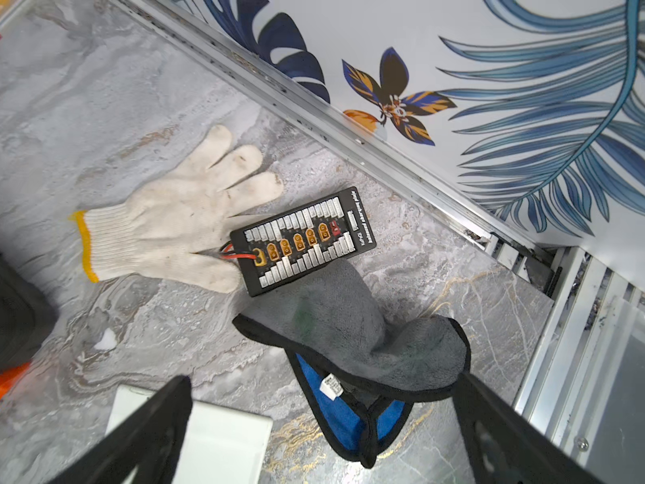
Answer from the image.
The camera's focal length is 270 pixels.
> What depth would a depth sensor at the camera report for the surface at (x=556, y=40)?
[a] 17.9 cm
[b] 28.9 cm
[c] 46.6 cm
[a]
> Estimate how far from the lens the surface at (x=319, y=115) is.
[a] 16.7 cm
[b] 147.6 cm
[c] 71.5 cm
[d] 34.6 cm
[d]
> How far away does the surface at (x=535, y=81) sit from the point where this was shot?
[a] 43.3 cm
[b] 90.7 cm
[c] 20.7 cm
[d] 9.9 cm
[c]
> What's the 3D distance the surface at (x=535, y=81) to the surface at (x=159, y=91)?
[a] 57.0 cm
[b] 26.6 cm
[c] 38.9 cm
[c]
> Give the depth of the surface at (x=159, y=91) relative to the camera.
[a] 33.2 cm
[b] 12.4 cm
[c] 20.3 cm
[a]
> Which of the two, the surface at (x=215, y=44) or the surface at (x=560, y=131), is further from the camera?
[a] the surface at (x=560, y=131)
[b] the surface at (x=215, y=44)
[b]
> I'd like the distance from the camera to the surface at (x=520, y=215).
[a] 33.4 cm
[b] 11.2 cm
[c] 57.6 cm
[d] 19.3 cm
[a]
> Checking: how far is the surface at (x=319, y=115) from the surface at (x=520, y=215)?
[a] 16.9 cm
[b] 28.0 cm
[b]
